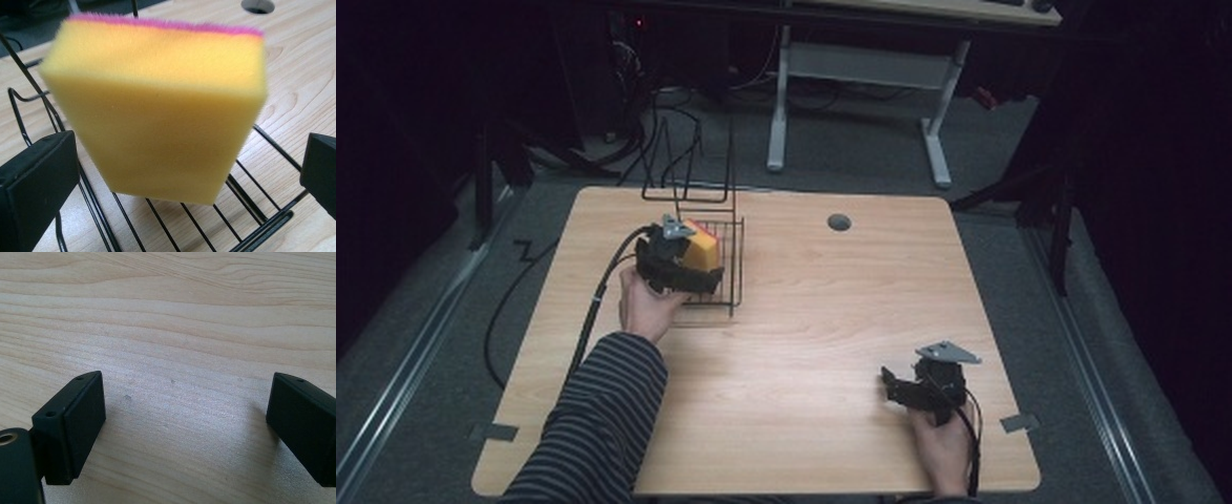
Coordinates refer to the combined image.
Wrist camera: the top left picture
depth of the sponge near (157, 110): 7.4 cm.
the sponge near (157, 110) real width: 6.6 cm.
